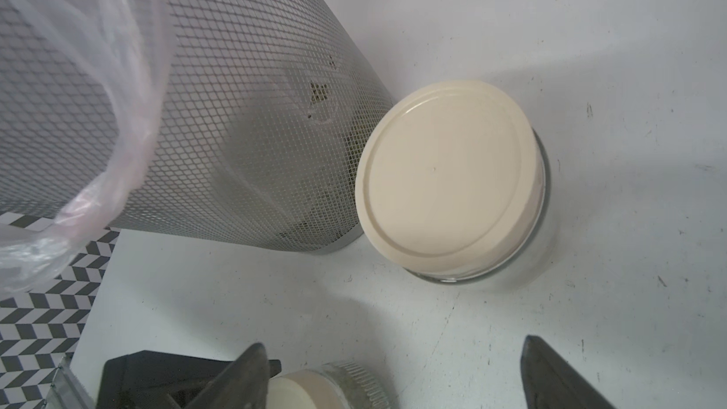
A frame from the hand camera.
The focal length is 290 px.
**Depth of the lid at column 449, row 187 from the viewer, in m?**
0.121

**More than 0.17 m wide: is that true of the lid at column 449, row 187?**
No.

